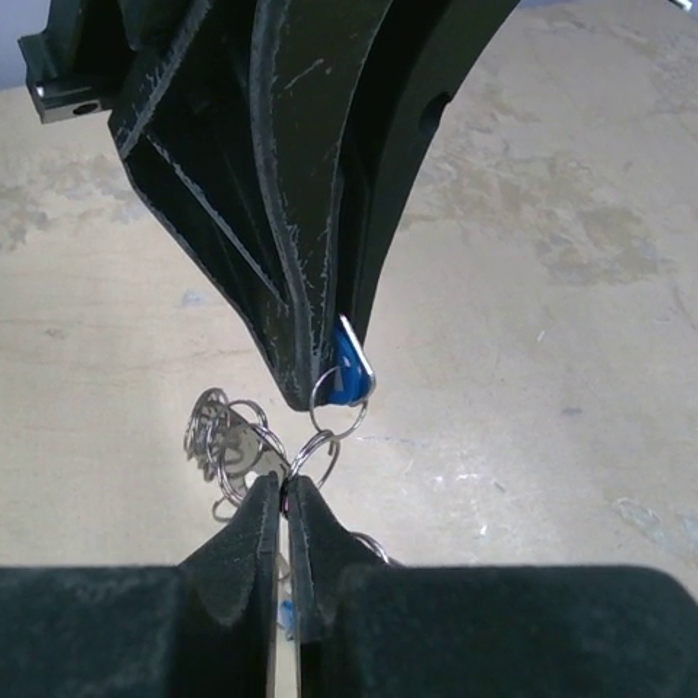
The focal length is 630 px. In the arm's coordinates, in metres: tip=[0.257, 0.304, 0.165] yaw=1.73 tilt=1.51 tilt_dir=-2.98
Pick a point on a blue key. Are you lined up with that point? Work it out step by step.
Blue key: pixel (351, 375)
Where the gripper would land if it went straight down: (306, 651)
Gap right in the image ≈ 0.016 m
Gap up in the image ≈ 0.020 m
Image right, in the arm's axes = (cos(yaw), sin(yaw)) = (cos(1.73), sin(1.73)) = (-0.159, 0.987)
Image up, in the arm's axes = (-sin(yaw), cos(yaw)) = (-0.987, -0.159)
Move = gap right × image right + gap up × image up = 0.016 × (-0.159, 0.987) + 0.020 × (-0.987, -0.159) = (-0.022, 0.013) m
Goal = tip + move = (0.257, 0.304) + (-0.022, 0.013) = (0.235, 0.317) m
Distance to move = √((-0.022)² + 0.013²) = 0.026 m
Lined up (within 0.02 m)? 0.026 ≥ 0.02, so no
